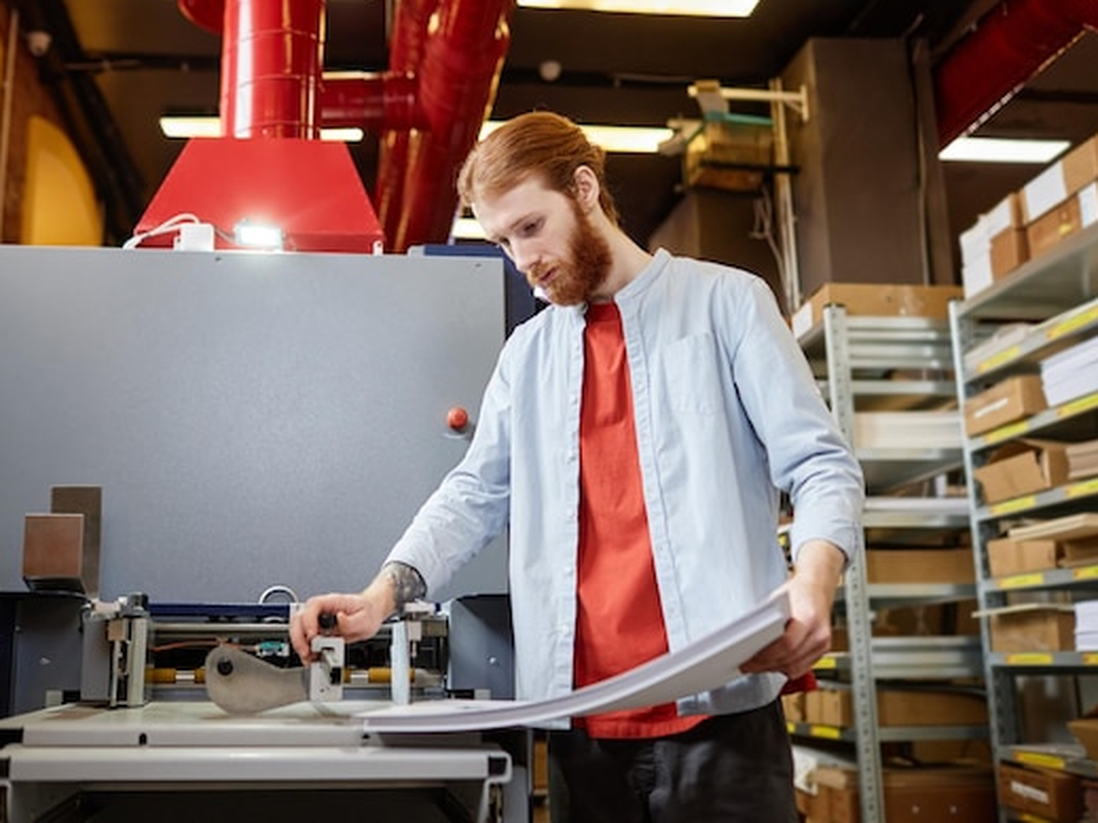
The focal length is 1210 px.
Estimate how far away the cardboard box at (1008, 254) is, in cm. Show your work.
Endpoints: (1023, 227), (994, 280)
True size ≈ 17.5 cm
Apparent size = √((1023 − 994)² + (280 − 227)²) = 60 px
Distance from the camera = focal length × true size ÷ apparent size = 1210 × 17.5 ÷ 60 = 352.9 cm
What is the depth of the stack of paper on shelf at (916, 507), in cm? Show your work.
Endpoints: (864, 505), (968, 505)
True size ≈ 32.9 cm
Apparent size = 968 − 864 = 104 px
Distance from the camera = focal length × true size ÷ apparent size = 1210 × 32.9 ÷ 104 = 382.8 cm
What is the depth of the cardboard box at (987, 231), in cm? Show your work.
Endpoints: (960, 248), (1020, 205)
True size ≈ 22.4 cm
Apparent size = √((1020 − 960)² + (248 − 205)²) = 74 px
Distance from the camera = focal length × true size ÷ apparent size = 1210 × 22.4 ÷ 74 = 366.3 cm
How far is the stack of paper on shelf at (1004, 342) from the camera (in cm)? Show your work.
Endpoints: (966, 359), (1035, 324)
True size ≈ 23.1 cm
Apparent size = √((1035 − 966)² + (359 − 324)²) = 77 px
Distance from the camera = focal length × true size ÷ apparent size = 1210 × 23.1 ÷ 77 = 363.0 cm
